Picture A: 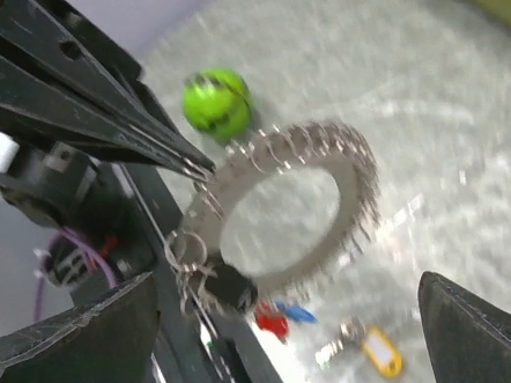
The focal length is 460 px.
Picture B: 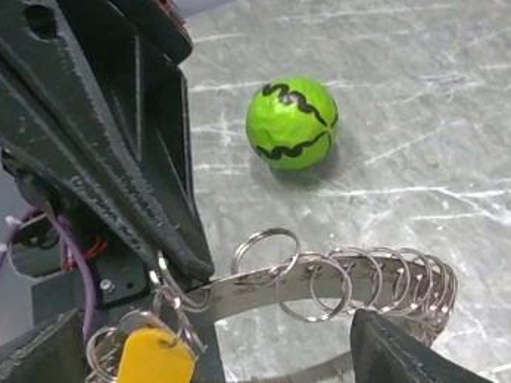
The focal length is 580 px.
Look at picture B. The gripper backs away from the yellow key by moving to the right.
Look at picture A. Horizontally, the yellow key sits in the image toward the right.
